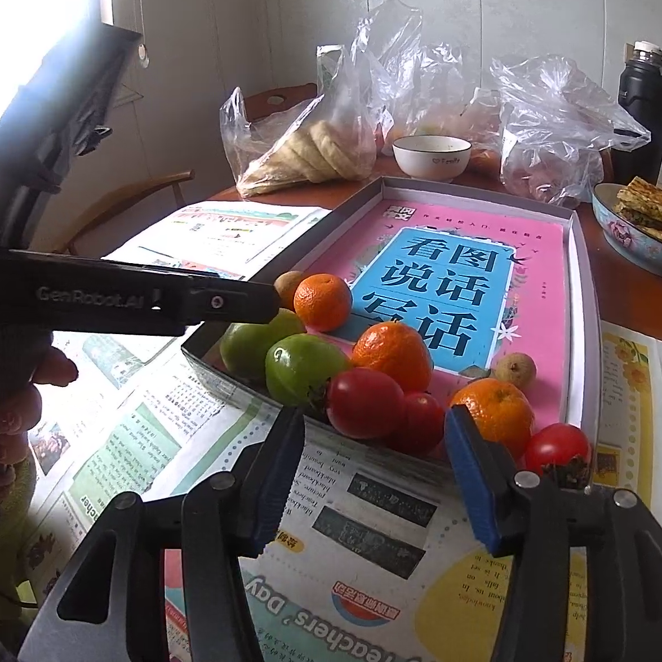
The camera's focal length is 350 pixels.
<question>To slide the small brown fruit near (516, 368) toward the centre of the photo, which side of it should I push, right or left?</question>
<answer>right</answer>
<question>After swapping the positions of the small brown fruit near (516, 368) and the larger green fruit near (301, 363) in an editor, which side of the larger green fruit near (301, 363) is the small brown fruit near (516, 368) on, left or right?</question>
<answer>left</answer>
